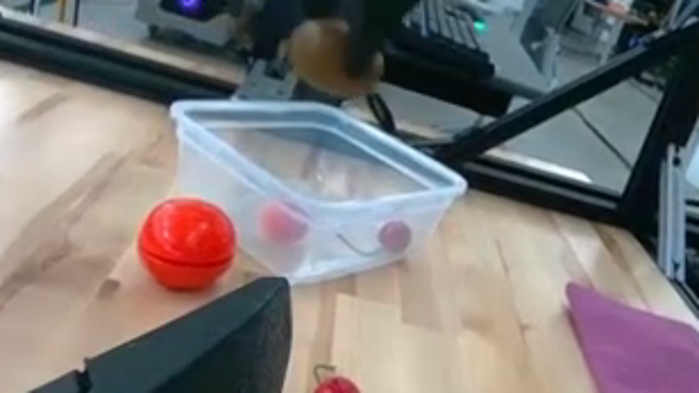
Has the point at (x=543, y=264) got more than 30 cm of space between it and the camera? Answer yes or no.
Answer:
yes
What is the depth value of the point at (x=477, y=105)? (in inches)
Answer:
about 40.6 in
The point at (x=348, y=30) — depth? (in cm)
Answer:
about 50.7 cm
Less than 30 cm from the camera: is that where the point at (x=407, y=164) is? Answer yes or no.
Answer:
no
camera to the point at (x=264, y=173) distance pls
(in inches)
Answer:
about 19.4 in
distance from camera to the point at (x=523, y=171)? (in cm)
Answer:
about 83.0 cm
